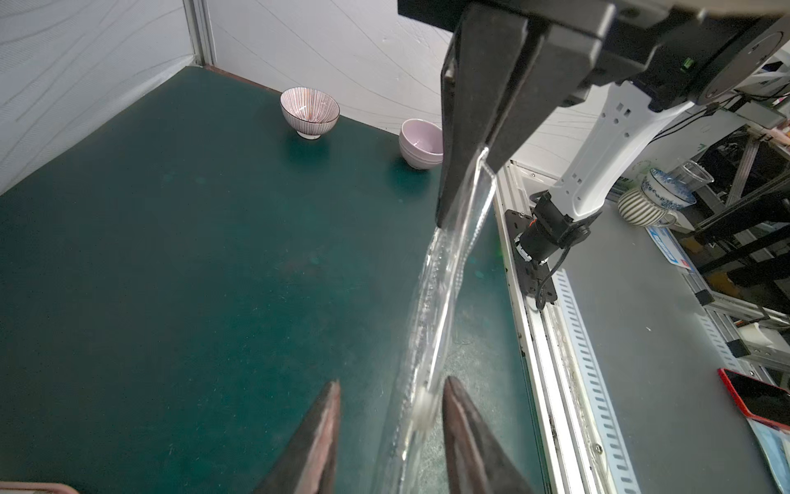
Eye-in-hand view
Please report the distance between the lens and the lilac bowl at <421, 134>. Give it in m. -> 0.632 meters
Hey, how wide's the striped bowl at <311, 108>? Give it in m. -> 0.118 meters
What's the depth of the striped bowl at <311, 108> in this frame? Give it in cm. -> 57.6 centimeters
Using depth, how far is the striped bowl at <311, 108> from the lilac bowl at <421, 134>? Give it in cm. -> 24.3 centimeters
